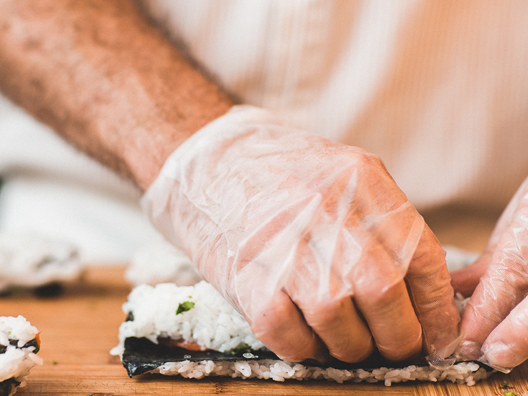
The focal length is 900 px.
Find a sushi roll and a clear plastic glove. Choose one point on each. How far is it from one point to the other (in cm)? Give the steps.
Sushi roll: at (234, 345), depth: about 44.6 cm
Clear plastic glove: at (305, 239), depth: about 40.5 cm
Gap in the image plane: about 6.1 cm
Depth gap = 44.6 - 40.5 = 4.1 cm
Distance = sqrt(gap in the image plane^2 + depth gap^2) = sqrt(6.1^2 + 4.1^2) = 7.3 cm
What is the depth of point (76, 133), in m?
0.593
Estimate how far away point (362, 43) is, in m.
0.570
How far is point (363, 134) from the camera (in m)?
0.588
